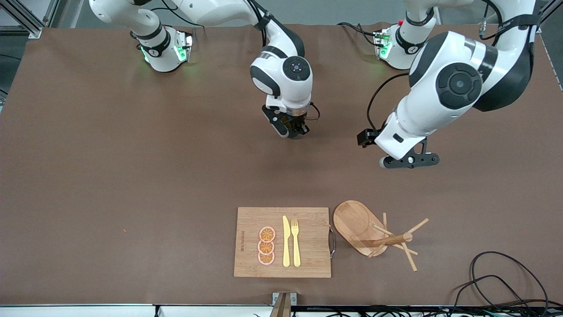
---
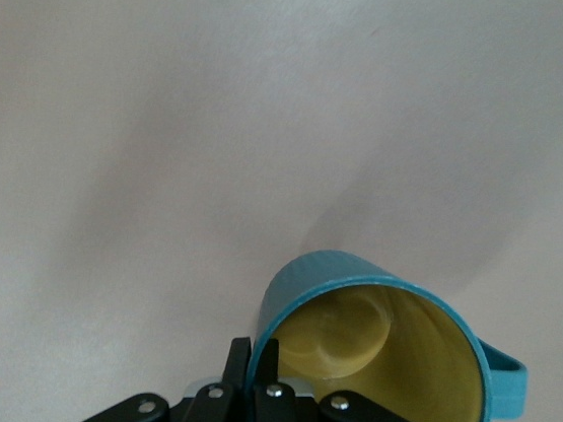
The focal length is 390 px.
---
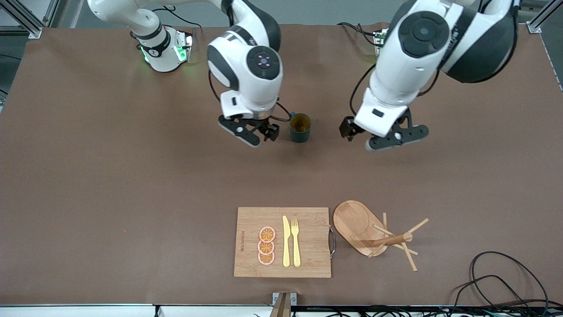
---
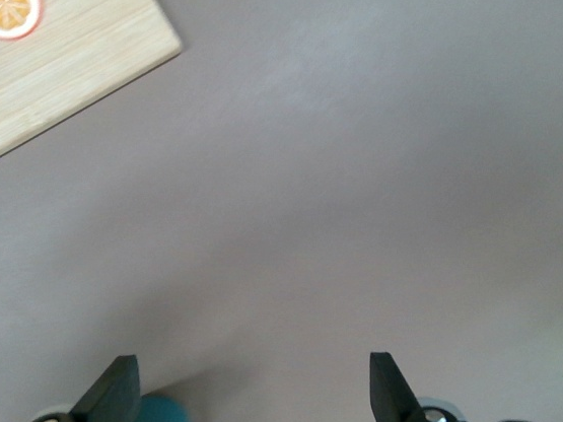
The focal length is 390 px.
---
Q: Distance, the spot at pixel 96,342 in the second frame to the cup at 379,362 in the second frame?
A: About 18.2 cm.
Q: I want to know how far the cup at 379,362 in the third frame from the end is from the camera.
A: Looks like 20.5 cm.
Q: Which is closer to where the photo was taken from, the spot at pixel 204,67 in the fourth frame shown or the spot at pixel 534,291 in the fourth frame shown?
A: The spot at pixel 204,67 in the fourth frame shown is nearer the lens.
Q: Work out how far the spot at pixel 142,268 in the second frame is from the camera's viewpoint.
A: About 25.1 cm.
